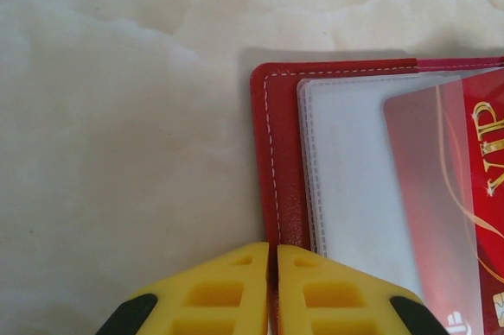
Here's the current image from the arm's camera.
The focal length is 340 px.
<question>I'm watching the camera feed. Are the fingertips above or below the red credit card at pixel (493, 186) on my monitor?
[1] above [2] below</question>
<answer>2</answer>
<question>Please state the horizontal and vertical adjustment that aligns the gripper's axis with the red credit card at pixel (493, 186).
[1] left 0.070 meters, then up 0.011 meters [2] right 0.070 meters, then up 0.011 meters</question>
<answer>2</answer>
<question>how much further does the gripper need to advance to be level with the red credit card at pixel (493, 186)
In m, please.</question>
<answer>0.021 meters</answer>
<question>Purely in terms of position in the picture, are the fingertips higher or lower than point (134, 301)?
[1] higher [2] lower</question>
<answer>1</answer>
